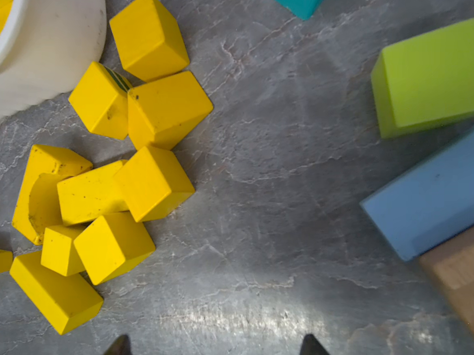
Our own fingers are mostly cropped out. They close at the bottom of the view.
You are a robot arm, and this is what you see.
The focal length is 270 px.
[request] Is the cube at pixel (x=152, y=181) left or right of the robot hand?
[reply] Hmm, left.
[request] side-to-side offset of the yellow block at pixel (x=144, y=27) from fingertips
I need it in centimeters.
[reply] Estimate: 3.8 centimeters left.
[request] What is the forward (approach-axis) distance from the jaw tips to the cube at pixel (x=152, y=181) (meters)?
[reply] 0.073 meters or so.
